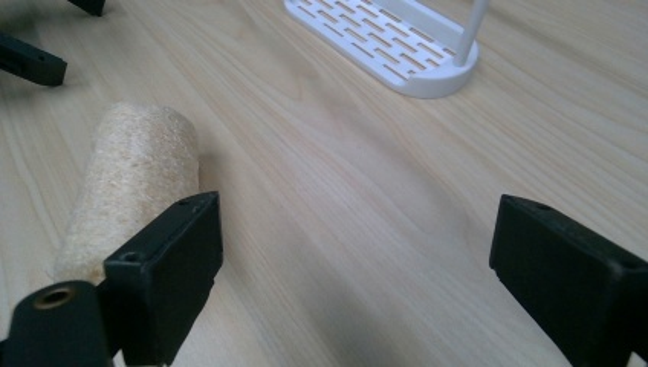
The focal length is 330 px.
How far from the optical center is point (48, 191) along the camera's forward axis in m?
0.184

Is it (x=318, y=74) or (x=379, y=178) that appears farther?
(x=318, y=74)

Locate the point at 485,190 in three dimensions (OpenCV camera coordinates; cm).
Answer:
(8.6, 0.4, 17.7)

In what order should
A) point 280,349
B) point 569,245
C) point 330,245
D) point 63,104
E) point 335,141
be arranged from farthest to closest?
point 63,104 > point 335,141 > point 330,245 > point 280,349 > point 569,245

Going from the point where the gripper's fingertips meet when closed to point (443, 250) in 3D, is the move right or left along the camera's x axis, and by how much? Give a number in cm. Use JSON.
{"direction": "right", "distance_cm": 4.9}

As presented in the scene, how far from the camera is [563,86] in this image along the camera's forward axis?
217 millimetres

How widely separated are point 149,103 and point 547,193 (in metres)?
0.245

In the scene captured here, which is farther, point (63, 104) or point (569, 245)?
point (63, 104)

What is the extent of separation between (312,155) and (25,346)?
154 mm

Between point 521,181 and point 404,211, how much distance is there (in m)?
0.069

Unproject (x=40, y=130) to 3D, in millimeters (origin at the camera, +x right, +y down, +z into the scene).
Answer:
(-179, -33, 208)

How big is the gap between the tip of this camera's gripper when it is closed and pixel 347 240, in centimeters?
5.6

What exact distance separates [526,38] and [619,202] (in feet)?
0.451

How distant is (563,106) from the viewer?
208mm

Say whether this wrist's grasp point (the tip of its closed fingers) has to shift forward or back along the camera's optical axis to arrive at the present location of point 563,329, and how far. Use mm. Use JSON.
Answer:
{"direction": "back", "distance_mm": 42}

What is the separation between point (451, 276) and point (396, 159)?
0.069m

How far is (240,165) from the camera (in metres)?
0.189

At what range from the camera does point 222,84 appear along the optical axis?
0.224 metres

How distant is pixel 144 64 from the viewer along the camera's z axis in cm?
23.8

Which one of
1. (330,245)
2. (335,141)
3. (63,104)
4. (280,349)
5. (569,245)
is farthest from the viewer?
(63,104)

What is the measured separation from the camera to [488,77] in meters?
0.223

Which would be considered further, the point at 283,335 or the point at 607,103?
the point at 607,103

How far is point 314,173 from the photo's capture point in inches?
7.30

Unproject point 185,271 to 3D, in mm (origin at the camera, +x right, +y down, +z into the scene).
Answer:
(-30, 19, 72)

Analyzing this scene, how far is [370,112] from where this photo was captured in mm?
208

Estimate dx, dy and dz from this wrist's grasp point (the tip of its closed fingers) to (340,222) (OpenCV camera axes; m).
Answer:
(0.000, 0.013, 0.057)

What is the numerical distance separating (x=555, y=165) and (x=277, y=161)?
157 mm
